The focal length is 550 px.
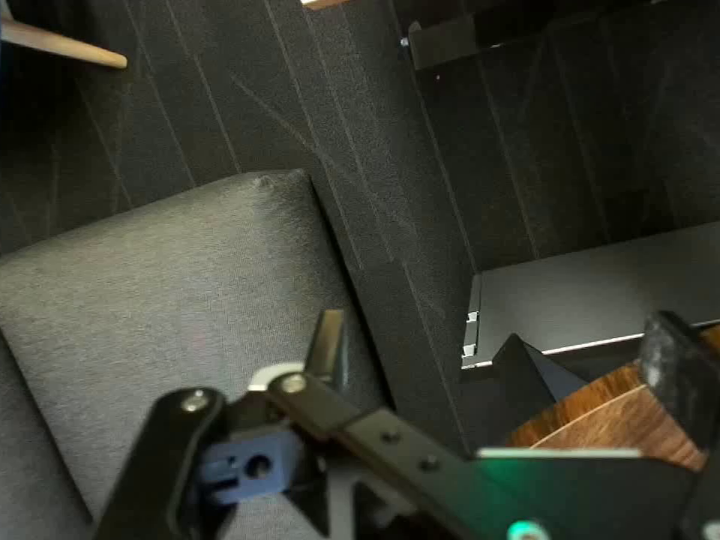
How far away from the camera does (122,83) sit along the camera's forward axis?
1453 millimetres

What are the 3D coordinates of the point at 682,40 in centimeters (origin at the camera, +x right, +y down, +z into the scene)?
(66.2, -47.2, 110.0)

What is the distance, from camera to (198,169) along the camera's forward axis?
145.1cm

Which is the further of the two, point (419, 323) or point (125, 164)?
point (125, 164)

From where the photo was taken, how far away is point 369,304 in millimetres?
1403

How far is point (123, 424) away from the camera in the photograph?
3.764 ft

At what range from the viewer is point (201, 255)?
3.374ft

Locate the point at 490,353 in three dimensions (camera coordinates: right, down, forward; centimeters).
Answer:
(19.0, 12.2, 79.3)

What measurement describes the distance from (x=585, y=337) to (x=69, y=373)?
1.000 metres

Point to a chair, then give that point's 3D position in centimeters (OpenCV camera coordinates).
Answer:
[183, 285], at (-32.9, 2.9, 105.0)

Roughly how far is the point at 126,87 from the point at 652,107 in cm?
126.5

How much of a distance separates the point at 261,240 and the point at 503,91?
2.073 ft

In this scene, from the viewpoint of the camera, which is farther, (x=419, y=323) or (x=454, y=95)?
(x=419, y=323)

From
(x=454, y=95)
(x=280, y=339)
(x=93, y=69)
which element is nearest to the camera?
(x=280, y=339)

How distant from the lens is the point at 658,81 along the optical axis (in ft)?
3.696

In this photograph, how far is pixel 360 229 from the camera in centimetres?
136.8

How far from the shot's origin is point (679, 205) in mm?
1169

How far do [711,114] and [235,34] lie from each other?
108.5cm
